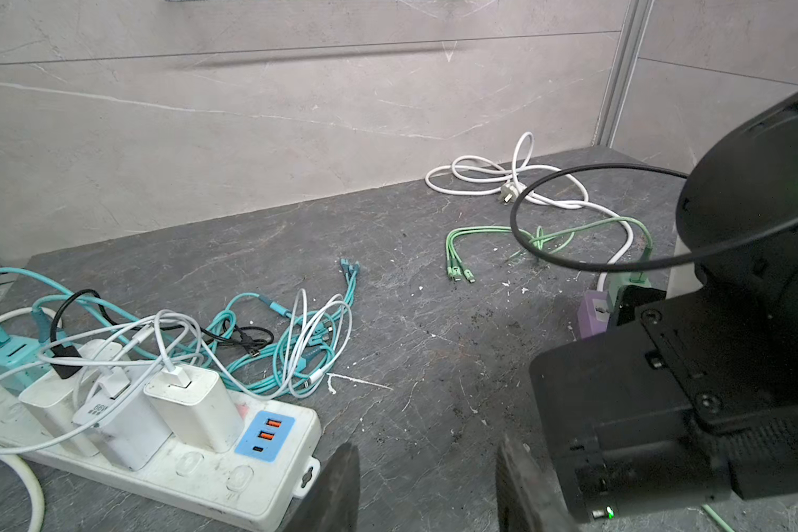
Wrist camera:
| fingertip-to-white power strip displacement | Left by 0.158 meters / down by 0.154 meters / forward by 0.099 meters. |
